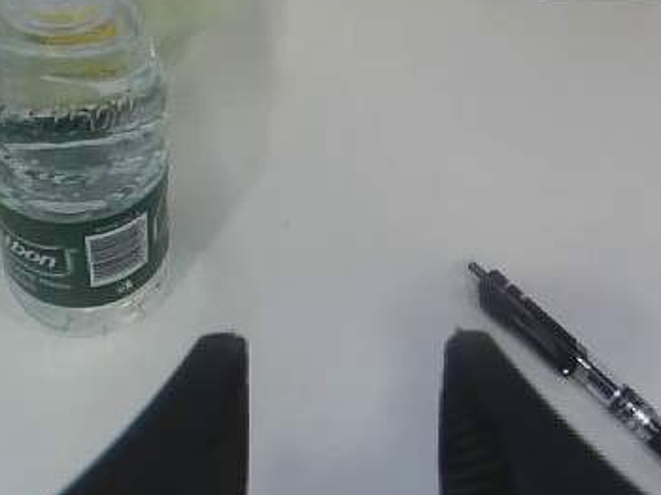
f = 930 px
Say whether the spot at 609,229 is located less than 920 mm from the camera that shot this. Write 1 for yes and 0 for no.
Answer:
1
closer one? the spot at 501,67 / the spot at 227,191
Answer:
The spot at 227,191
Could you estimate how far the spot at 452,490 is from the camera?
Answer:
113 mm
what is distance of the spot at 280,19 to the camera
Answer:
460 mm
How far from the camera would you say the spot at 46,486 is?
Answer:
324 mm
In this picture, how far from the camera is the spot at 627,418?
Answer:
360 mm
